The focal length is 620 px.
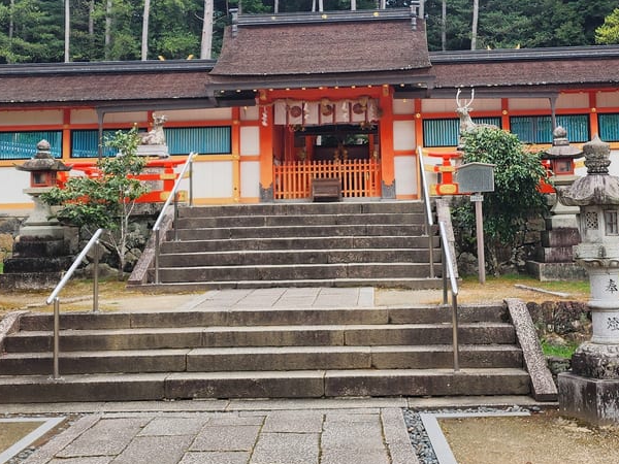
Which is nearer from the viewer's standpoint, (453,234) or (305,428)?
(305,428)

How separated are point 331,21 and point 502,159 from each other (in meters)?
9.46

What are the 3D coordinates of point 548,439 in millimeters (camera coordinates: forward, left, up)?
(4952, -1812, -1532)

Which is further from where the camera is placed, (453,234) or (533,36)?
(533,36)

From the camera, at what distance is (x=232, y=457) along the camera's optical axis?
15.3 feet

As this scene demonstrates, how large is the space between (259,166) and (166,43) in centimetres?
1638

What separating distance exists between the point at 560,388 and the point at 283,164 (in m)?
10.6

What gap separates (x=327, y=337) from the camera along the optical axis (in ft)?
22.3

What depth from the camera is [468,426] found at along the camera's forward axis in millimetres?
5301

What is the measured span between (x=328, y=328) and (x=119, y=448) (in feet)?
8.43

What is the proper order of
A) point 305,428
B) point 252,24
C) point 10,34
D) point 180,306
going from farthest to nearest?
point 10,34
point 252,24
point 180,306
point 305,428

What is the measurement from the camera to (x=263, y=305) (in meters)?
7.67

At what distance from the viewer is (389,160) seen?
14769mm

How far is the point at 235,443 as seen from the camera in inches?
194

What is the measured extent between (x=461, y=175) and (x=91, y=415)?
5382mm

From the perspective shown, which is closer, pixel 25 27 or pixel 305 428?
pixel 305 428

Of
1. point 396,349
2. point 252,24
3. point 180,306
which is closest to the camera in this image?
point 396,349

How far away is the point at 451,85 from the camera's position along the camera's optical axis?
1441 cm

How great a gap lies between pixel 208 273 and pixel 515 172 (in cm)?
532

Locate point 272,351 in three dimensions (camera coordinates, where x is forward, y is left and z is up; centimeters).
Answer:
(660, 37, -117)

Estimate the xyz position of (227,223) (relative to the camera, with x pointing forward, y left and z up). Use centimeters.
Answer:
(1137, 147, 22)

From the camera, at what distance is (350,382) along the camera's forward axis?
6.13m

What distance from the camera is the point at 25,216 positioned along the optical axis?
49.7 feet
